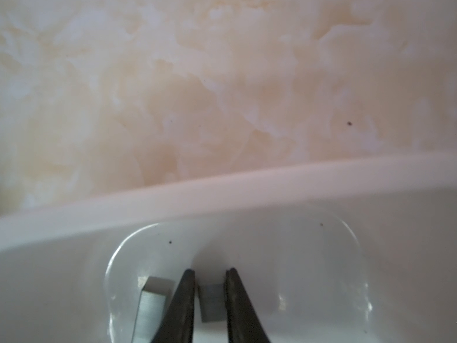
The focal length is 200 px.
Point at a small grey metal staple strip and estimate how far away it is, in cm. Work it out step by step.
Location: (212, 302)
Opposite edges: (210, 284), (214, 321)
Size in pixels = √((214 - 210)² + (321 - 284)²) = 37 px
Actual size ≈ 1.8 cm
Distance from the camera = focal length × actual size / size in pixels = 200 × 1.8 / 37 = 9.7 cm
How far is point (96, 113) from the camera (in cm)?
9.9
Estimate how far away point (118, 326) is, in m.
0.101
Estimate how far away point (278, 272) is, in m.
0.094
